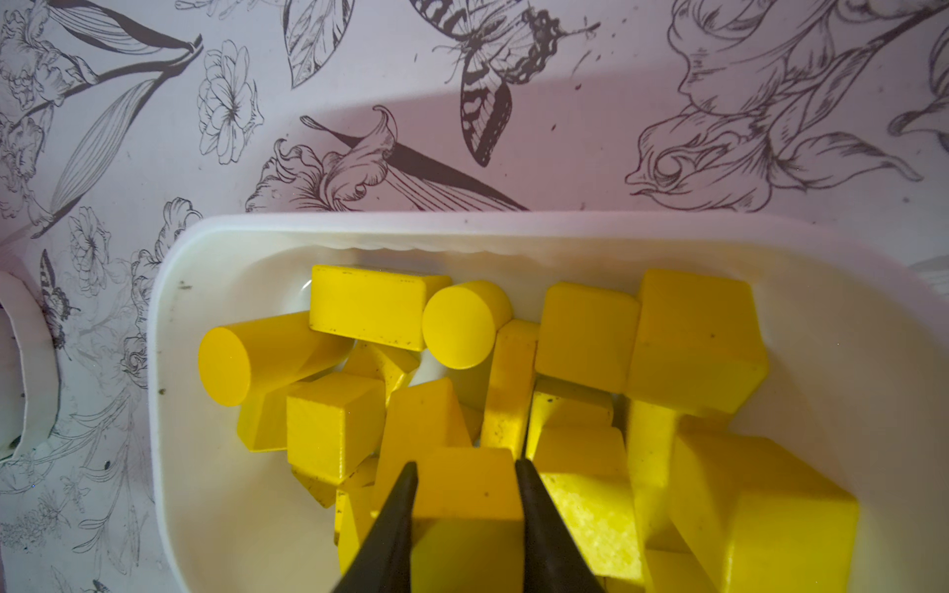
Sweeping across the picture rightward, which of the yellow cube at [591, 317] or the yellow block at [367, 305] gets touched first? -> the yellow block
If a pointer landed on the yellow cube at [591, 317] when it was meant for the yellow block at [367, 305], which direction would correct it, left or right? -> left
